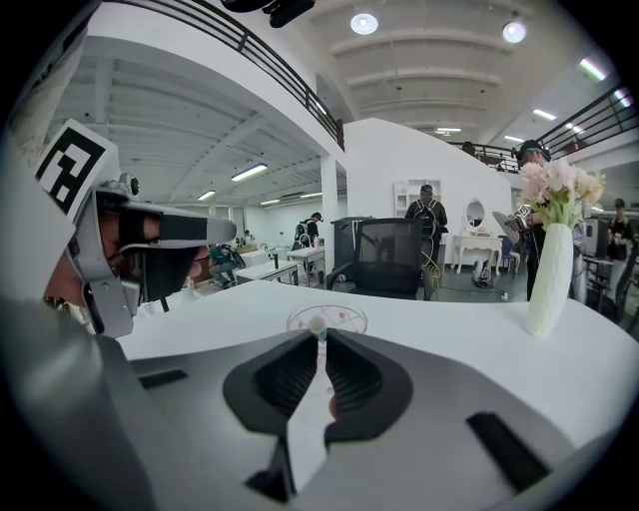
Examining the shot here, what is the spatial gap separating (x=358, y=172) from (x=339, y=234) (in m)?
2.04

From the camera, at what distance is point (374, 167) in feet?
10.68

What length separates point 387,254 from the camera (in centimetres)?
100.7

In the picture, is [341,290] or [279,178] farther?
[279,178]

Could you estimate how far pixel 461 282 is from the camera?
2.18 m

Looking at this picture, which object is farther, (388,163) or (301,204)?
(301,204)

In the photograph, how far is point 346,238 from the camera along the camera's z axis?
2.51 meters

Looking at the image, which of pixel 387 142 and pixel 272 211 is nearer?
pixel 387 142

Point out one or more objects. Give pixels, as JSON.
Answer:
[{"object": "white straw", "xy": [318, 324]}]

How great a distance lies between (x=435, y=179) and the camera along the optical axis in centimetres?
266.8

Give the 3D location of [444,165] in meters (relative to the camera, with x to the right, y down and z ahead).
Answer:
(2.749, -2.011, 2.525)

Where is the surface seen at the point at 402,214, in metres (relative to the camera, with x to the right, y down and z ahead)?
(1.836, -0.926, 3.128)

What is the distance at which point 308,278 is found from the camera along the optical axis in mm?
2870

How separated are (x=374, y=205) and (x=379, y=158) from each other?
3.848 ft

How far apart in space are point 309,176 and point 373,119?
104.45 inches

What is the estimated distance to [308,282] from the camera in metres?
2.83

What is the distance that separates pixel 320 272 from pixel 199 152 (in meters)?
3.48

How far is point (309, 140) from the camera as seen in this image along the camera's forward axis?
2.17 meters
